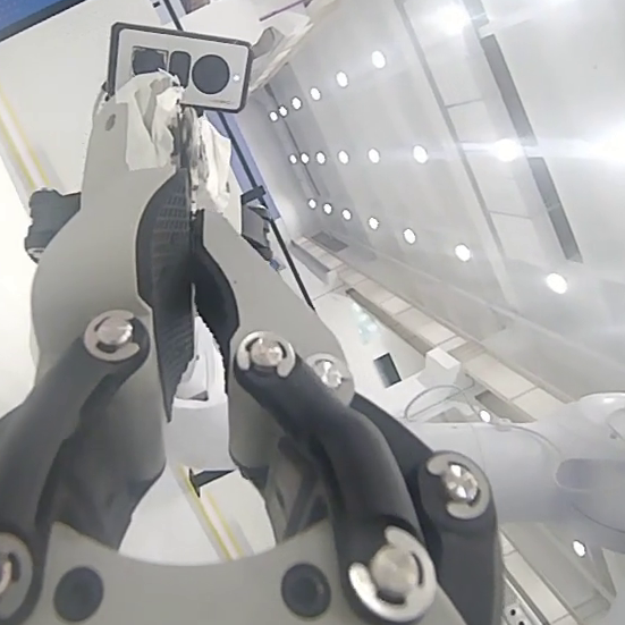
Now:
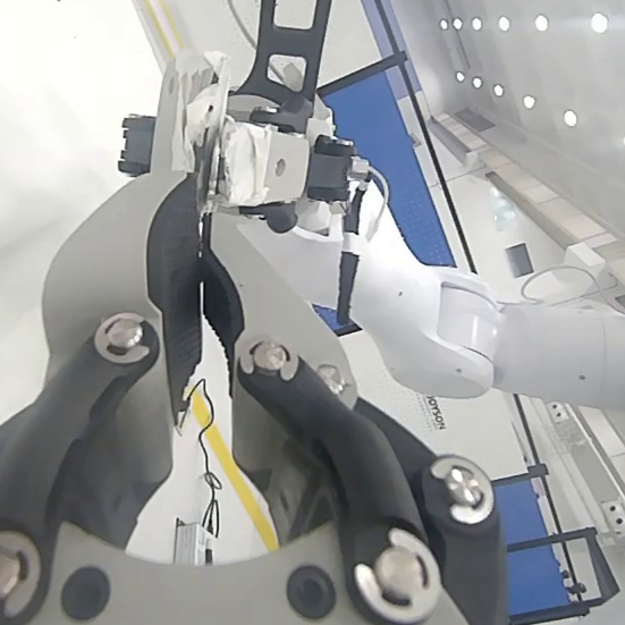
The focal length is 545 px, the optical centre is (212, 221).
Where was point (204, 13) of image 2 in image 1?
[71, 153]
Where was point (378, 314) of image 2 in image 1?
hidden
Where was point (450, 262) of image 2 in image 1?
hidden
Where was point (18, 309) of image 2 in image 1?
out of view
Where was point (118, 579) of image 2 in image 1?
on the gripper
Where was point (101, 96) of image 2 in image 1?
out of view
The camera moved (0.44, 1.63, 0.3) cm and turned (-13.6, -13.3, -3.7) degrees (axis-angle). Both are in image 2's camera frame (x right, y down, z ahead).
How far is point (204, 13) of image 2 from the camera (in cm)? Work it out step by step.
Match in image 1: (71, 153)
Lens distortion: small
With the camera's turn undone = (71, 153) rotated by (13.6, 13.3, 3.7) degrees = (206, 14)
Shift in x = 206 - 204 = 2 px, too small to triangulate
Depth by eye: about 315.8 cm
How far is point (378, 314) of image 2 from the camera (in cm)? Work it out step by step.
Match in image 1: hidden, so can't triangulate
Depth by eye: about 49.8 cm
